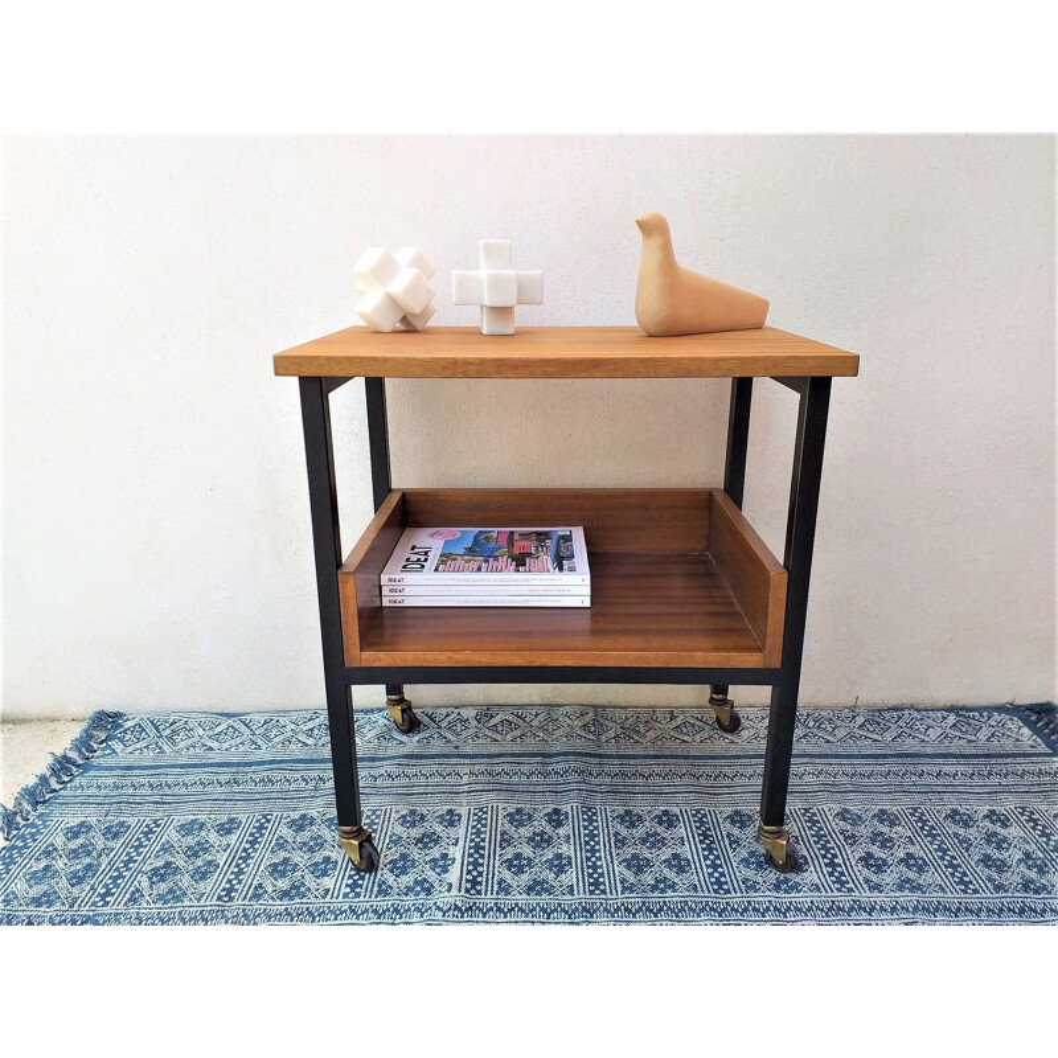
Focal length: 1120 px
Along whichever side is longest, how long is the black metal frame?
About 2.2 ft.
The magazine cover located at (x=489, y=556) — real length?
around 1.0 ft
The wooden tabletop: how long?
Estimated 2.4 ft.
